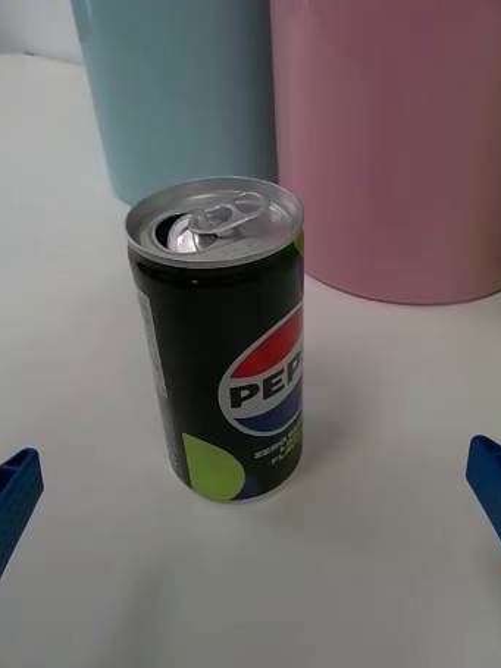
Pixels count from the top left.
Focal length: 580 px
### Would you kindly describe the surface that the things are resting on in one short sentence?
They are resting on a plain white surface.

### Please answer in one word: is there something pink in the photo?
Yes

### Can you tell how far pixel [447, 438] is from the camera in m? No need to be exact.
0.23

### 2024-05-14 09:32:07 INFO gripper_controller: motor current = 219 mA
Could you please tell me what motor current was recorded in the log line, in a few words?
219 mA

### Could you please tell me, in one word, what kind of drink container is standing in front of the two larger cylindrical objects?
Can

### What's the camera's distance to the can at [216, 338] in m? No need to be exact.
0.16

